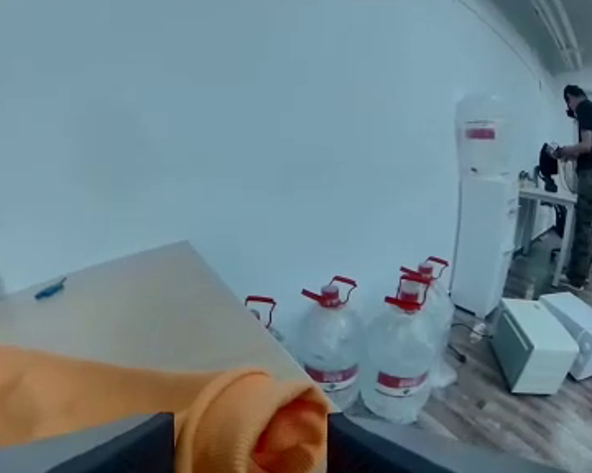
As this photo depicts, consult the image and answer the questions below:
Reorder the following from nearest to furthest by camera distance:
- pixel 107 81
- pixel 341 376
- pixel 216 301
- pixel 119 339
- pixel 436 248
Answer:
pixel 119 339 < pixel 216 301 < pixel 107 81 < pixel 341 376 < pixel 436 248

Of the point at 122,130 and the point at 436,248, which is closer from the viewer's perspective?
the point at 122,130

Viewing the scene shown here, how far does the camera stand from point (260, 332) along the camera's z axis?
22.1 centimetres

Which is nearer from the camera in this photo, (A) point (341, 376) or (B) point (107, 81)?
(B) point (107, 81)

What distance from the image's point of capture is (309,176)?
933 millimetres

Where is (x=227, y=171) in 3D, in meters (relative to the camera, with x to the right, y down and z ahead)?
(-0.207, -0.209, 0.772)

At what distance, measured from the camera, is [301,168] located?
0.912 metres

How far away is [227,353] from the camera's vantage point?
0.625 feet

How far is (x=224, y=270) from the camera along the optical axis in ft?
2.619

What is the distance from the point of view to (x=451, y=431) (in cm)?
73.2

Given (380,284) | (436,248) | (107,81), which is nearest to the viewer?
(107,81)

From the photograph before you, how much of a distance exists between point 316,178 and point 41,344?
917 millimetres

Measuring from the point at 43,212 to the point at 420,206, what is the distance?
1554mm

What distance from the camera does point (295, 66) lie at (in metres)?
0.852

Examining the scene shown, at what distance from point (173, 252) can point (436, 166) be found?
1.376 m

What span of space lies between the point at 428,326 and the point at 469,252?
94.4 cm

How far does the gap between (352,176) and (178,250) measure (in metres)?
0.740

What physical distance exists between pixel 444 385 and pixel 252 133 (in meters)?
1.293

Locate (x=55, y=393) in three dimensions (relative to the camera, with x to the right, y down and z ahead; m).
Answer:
(-0.188, 0.116, 0.112)

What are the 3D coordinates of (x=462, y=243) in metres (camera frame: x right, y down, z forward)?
(1.043, 0.006, 1.491)

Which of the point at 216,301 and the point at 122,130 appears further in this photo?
the point at 122,130

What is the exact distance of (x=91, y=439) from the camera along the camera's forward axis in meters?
0.045

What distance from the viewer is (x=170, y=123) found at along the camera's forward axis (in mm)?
665
